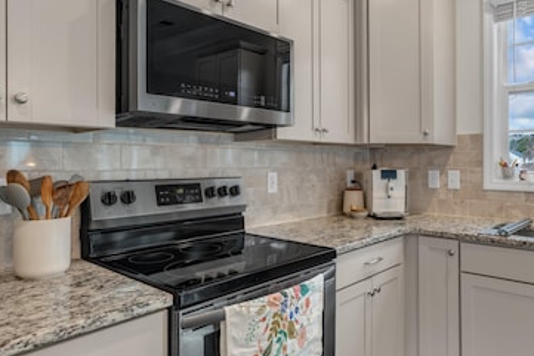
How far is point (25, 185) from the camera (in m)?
1.349
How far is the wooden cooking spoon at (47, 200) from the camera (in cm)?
136.9
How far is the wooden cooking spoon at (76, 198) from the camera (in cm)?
143.8
